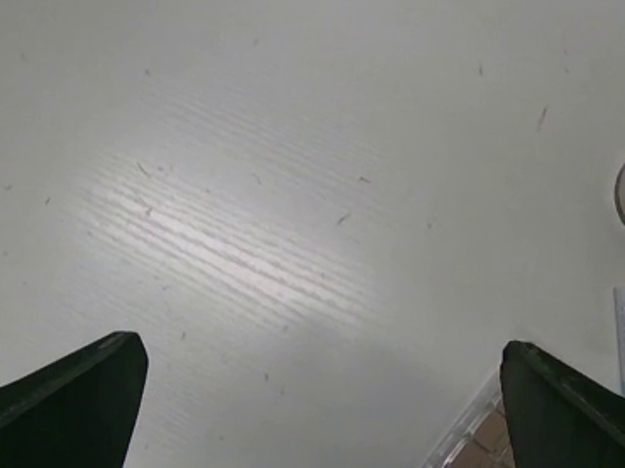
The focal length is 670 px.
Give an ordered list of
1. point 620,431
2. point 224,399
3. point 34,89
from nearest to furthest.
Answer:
1. point 620,431
2. point 224,399
3. point 34,89

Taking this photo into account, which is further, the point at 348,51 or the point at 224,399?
the point at 348,51

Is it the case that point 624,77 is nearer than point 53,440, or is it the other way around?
point 53,440

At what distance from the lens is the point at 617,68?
0.396 m

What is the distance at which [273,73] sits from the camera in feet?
1.293

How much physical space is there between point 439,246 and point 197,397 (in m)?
0.161

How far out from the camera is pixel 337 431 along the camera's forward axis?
36.5 centimetres

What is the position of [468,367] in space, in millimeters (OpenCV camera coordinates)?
(89, 76, 370)

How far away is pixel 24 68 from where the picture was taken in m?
0.393

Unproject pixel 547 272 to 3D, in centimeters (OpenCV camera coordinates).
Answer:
(13.6, 2.2, 37.8)

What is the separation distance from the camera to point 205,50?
39.6 centimetres

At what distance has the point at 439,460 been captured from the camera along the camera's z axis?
0.356m

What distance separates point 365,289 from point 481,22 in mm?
173

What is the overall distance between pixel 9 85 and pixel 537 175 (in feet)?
1.012

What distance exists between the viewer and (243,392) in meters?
0.368

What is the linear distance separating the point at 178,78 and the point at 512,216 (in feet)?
0.684

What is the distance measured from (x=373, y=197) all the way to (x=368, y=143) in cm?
3.2

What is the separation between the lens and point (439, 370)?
0.370 m

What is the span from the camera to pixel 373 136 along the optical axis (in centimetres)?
38.9

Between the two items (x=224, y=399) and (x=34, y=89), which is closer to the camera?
(x=224, y=399)

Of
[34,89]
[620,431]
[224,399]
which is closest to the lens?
[620,431]

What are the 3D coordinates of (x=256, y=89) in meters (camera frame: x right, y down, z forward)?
(-0.032, -0.083, 0.393)

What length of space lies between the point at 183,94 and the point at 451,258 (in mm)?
180
